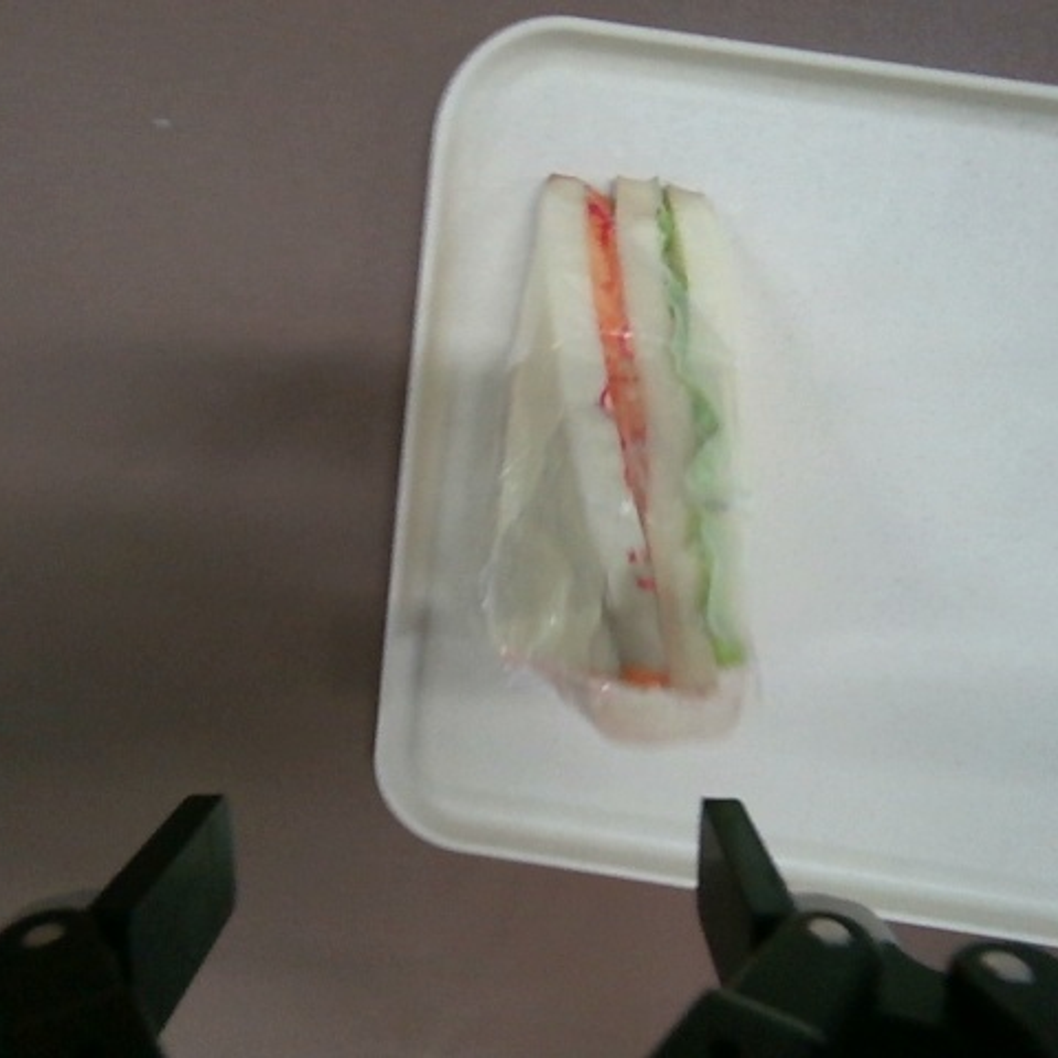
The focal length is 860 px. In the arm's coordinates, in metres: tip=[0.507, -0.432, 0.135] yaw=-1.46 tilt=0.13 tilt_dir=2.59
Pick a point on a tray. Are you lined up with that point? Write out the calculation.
Tray: pixel (970, 441)
Going straight down, the gripper lands at: (526, 597)
Offset right in the picture ≈ 0.137 m
Offset up in the picture ≈ 0.051 m
Picture right, in the arm's axes = (cos(yaw), sin(yaw)) = (cos(-1.46), sin(-1.46)) = (0.111, -0.994)
Picture up, in the arm's axes = (-sin(yaw), cos(yaw)) = (0.994, 0.111)
Move = offset right × picture right + offset up × picture up = 0.137 × (0.111, -0.994) + 0.051 × (0.994, 0.111) = (0.066, -0.131) m
Goal = tip + move = (0.507, -0.432) + (0.066, -0.131) = (0.573, -0.563) m
Distance to move = √(0.066² + (-0.131)²) = 0.147 m
Lined up (within 0.02 m)? 0.147 ≥ 0.02, so no
